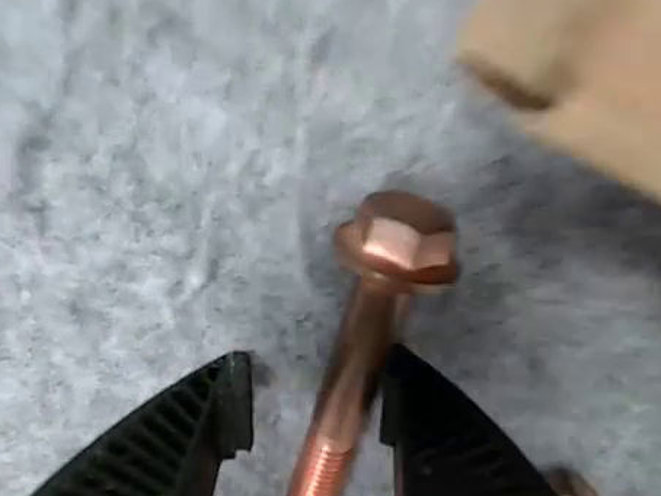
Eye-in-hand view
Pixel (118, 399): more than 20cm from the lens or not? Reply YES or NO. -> NO
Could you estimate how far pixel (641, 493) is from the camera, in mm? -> I'd estimate 140mm.
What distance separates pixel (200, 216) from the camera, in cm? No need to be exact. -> It's about 11cm away.
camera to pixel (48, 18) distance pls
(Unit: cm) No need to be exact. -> Roughly 10cm.
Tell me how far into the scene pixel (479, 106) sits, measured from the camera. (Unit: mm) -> About 106mm from the camera.
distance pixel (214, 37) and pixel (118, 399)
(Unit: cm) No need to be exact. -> Around 7cm.
